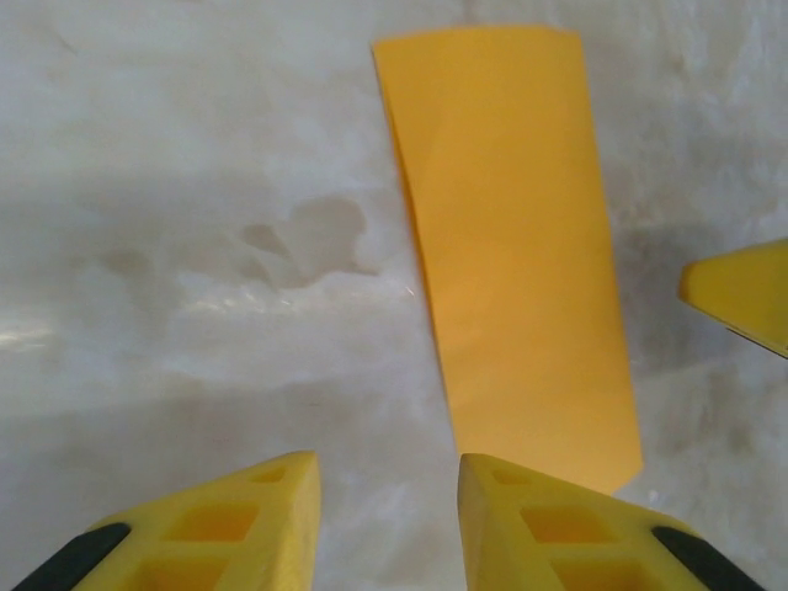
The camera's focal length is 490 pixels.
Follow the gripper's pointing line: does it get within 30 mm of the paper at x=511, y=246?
no
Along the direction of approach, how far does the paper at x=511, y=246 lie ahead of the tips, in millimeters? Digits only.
111
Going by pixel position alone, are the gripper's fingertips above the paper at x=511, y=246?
no
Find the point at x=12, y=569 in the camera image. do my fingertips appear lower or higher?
higher
